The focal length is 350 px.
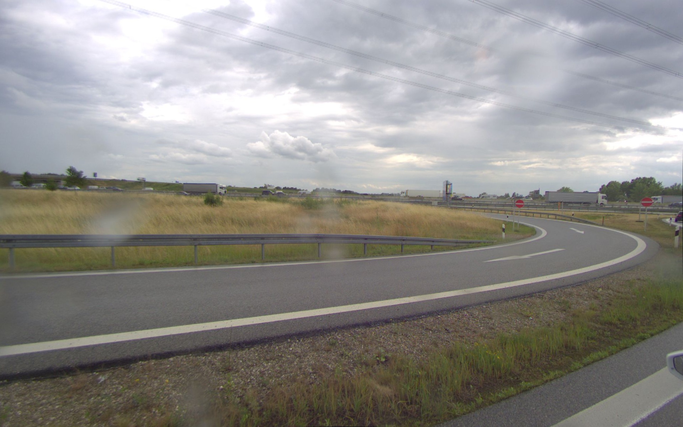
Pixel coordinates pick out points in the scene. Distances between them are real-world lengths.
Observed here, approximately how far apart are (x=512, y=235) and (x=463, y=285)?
17734mm

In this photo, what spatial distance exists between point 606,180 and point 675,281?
2750cm

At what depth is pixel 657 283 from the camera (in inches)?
292

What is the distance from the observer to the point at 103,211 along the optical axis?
1907 cm

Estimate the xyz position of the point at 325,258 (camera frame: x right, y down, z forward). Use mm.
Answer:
(-571, 1265, 10874)

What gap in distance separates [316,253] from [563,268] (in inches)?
294

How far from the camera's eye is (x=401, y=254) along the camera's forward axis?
40.4 ft

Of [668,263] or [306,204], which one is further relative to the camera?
[306,204]

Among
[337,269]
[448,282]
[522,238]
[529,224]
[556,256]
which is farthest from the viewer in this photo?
[529,224]

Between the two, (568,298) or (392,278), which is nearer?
(568,298)

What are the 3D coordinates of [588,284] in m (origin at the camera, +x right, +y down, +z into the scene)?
(5.19, 1.40, 7.44)

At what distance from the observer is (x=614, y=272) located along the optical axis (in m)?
8.95

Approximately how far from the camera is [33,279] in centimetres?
680

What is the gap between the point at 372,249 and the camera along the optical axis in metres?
13.5

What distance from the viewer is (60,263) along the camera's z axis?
8756 mm

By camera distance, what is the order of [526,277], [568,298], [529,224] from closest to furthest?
[568,298], [526,277], [529,224]

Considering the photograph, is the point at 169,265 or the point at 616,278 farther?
the point at 169,265

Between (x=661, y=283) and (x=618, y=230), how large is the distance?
27947 mm

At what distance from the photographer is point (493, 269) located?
357 inches

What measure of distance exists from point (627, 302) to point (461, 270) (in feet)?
10.6

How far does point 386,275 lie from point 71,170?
91021 mm

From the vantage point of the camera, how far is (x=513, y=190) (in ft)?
96.4

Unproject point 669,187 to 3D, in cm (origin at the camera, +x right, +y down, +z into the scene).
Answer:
(2579, -220, 2778)
